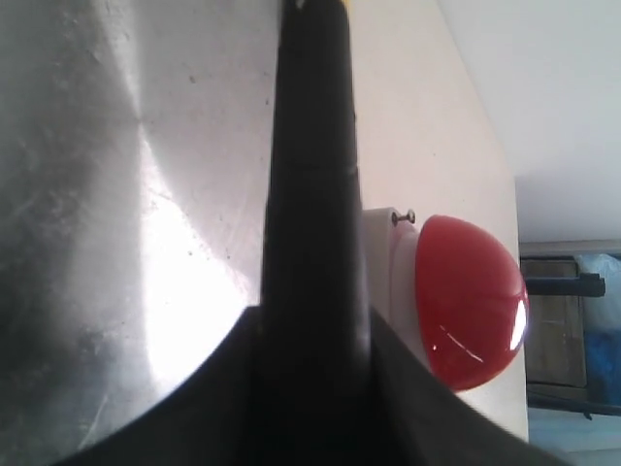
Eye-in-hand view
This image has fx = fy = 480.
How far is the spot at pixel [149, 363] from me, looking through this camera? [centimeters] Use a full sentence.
The distance from the camera to the spot at pixel [149, 363] is 12.7 cm.
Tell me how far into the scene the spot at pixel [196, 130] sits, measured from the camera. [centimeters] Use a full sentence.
The spot at pixel [196, 130] lies at roughly 15.1 cm from the camera.
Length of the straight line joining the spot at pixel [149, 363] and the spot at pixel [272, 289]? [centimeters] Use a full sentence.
The real-world distance between the spot at pixel [149, 363] and the spot at pixel [272, 289] is approximately 6.2 cm.
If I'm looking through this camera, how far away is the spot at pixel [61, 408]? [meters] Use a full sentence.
The spot at pixel [61, 408] appears at a camera distance of 0.105 m.
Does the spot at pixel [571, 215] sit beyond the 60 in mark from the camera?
no
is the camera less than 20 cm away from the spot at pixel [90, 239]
yes
